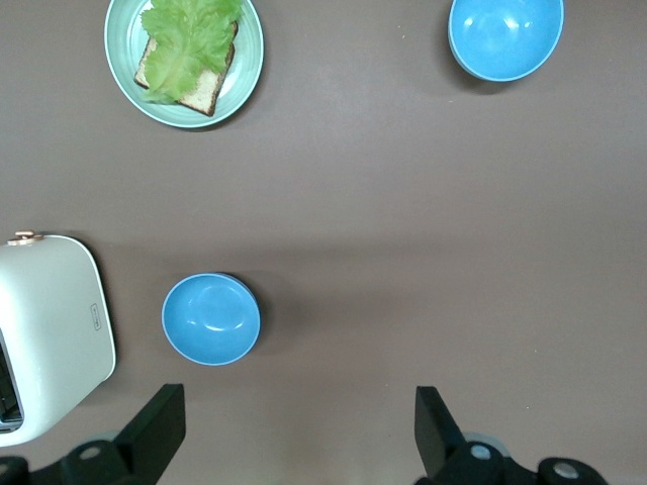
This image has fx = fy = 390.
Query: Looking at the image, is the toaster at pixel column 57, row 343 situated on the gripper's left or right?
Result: left
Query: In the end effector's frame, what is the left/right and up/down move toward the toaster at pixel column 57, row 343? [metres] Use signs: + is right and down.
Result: (-0.318, 0.082)
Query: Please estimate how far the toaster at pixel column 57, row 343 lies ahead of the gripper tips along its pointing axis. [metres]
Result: 0.301
